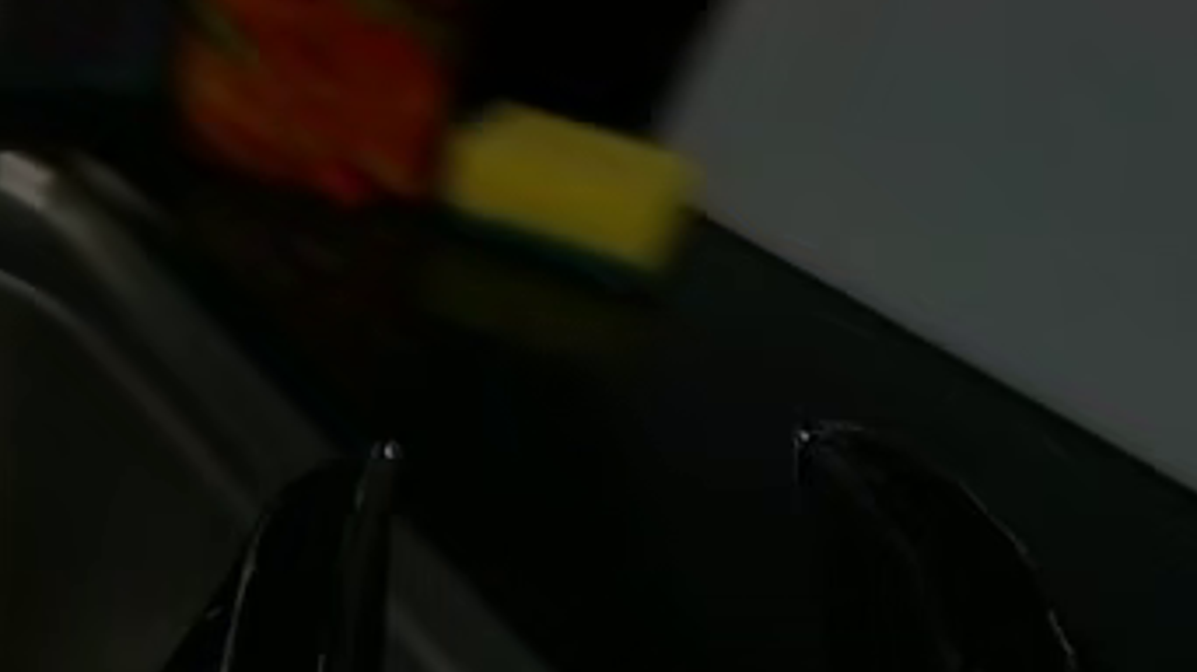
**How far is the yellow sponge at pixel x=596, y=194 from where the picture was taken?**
About 0.458 meters.

